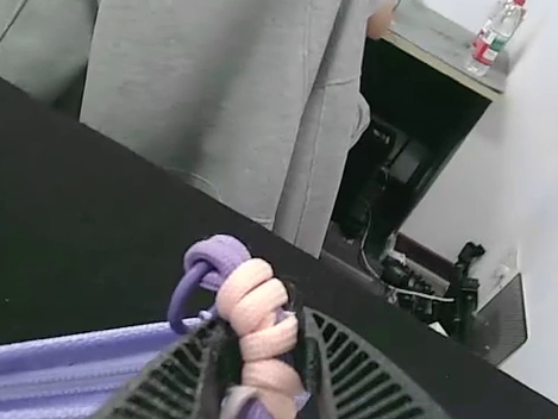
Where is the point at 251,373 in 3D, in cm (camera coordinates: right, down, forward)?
(-0.6, 3.7, 12.3)

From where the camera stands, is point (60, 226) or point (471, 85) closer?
point (60, 226)

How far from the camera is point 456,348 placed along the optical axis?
18.19 inches

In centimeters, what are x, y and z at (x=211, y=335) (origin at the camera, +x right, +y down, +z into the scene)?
(-1.5, 2.8, 12.2)

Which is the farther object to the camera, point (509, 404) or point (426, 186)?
point (426, 186)

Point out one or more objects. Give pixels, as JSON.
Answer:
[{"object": "knotted pink cord", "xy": [265, 366]}]

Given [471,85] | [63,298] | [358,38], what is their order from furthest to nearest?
[471,85] > [358,38] > [63,298]

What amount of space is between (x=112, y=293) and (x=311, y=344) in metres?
0.303

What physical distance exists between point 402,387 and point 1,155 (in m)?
0.449

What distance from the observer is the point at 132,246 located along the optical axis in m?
0.431

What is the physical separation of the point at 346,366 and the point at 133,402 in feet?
0.132

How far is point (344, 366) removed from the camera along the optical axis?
0.105m

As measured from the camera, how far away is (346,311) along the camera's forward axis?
0.453m

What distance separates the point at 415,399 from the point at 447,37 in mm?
1606

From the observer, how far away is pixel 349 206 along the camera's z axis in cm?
155.5

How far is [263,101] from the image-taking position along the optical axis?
0.669 m

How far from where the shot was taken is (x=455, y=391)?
0.426 meters

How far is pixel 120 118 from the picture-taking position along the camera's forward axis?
69.2 cm
